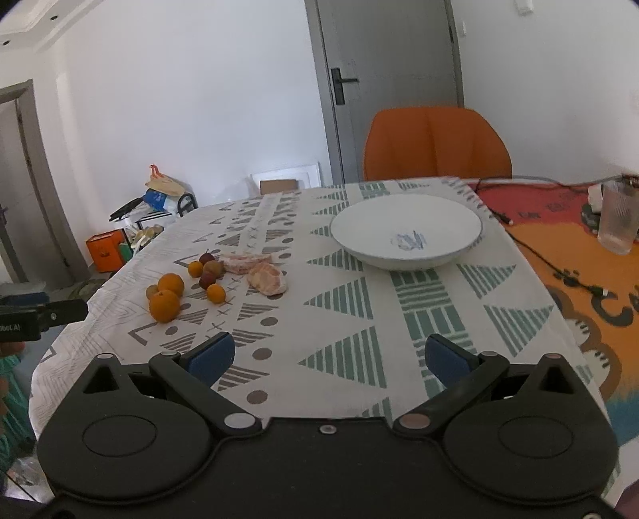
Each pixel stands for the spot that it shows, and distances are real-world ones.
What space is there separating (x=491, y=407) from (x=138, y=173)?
2501 millimetres

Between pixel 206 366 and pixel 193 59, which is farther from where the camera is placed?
pixel 193 59

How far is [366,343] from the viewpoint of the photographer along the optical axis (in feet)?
0.884

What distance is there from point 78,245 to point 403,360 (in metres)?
3.039

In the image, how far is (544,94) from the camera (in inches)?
29.56

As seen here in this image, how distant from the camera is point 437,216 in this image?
0.432 meters

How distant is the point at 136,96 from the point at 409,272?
2.300m

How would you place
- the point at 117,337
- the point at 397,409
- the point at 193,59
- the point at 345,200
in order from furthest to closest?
1. the point at 193,59
2. the point at 345,200
3. the point at 117,337
4. the point at 397,409

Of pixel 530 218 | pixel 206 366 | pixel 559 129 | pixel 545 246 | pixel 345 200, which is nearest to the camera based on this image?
pixel 206 366

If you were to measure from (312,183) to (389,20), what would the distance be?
1.188 meters

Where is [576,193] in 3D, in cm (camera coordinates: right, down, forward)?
(59.1, -16.7, 51.2)

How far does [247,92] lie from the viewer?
1611 millimetres

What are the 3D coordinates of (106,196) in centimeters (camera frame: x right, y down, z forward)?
(-191.1, -58.4, 200.0)

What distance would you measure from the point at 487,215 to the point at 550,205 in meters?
0.208

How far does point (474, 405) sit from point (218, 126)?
2064mm

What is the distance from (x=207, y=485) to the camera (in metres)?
0.037

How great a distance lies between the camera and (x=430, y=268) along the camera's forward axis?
0.356 m

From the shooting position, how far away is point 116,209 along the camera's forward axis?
2063mm

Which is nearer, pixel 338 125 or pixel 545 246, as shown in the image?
pixel 545 246

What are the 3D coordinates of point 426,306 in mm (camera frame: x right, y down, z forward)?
(103, 44, 301)

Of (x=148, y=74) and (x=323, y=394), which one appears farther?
(x=148, y=74)

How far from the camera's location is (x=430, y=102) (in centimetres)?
157.2

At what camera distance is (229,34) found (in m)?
1.400
